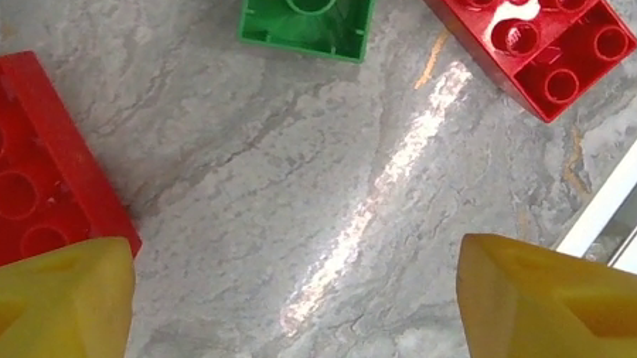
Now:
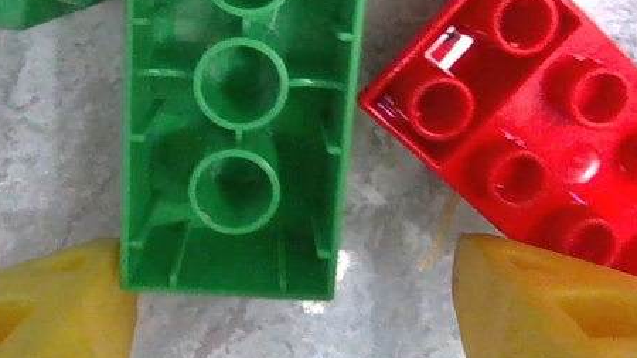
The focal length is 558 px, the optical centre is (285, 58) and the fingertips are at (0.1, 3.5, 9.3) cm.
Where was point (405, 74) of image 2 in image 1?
out of view
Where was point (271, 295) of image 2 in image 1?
[325, 55]
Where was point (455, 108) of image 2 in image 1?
out of view
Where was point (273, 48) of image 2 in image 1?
out of view
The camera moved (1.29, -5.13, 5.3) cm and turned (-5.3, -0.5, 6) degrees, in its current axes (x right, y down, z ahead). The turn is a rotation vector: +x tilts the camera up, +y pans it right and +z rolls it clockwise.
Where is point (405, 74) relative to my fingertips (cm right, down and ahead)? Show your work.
In image 1: out of view, so can't triangulate
Depth by eye ≈ 8.2 cm
Right of the camera = (x - centre x) × depth / focal length = (405 - 285) × 8.2 / 558 = 1.8 cm
Down from the camera = (y - centre y) × depth / focal length = (74 - 58) × 8.2 / 558 = 0.2 cm
From the fingertips = (right, down, depth) - fingertips = (1.8, 0.2, 8.2) - (0.1, 3.5, 9.3) = (1.7, -3.3, -1.1) cm
Is that point where the fingertips would close? no
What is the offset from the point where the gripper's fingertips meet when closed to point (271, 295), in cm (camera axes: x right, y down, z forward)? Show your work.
In image 1: (325, 55)
Lens distortion: small
With the camera's turn undone = (325, 55) rotated by (5.3, 0.5, -6) degrees = (327, -1)
Disparity in y = -1 - 295 = -296 px
Pixels from centre = -1 - 58 = -59 px
Depth = (focal length × move down - pixels from centre × move ahead) / disparity = (558 × (-5.13) - (-59) × 5.3) / (-296) = (-2862.54 - (-312.7)) / (-296) = -2549.84 / (-296) = 8.6 cm
Right of the camera = (x - centre x) × depth / focal length = (271 - 285) × 8.6 / 558 = -0.2 cm
Down from the camera = (y - centre y) × depth / focal length = (295 - 58) × 8.6 / 558 = 3.7 cm
From the fingertips = (right, down, depth) - fingertips = (-0.2, 3.7, 8.6) - (0.1, 3.5, 9.3) = (-0.3, 0.2, -0.7) cm
Is that point where the fingertips would close? yes
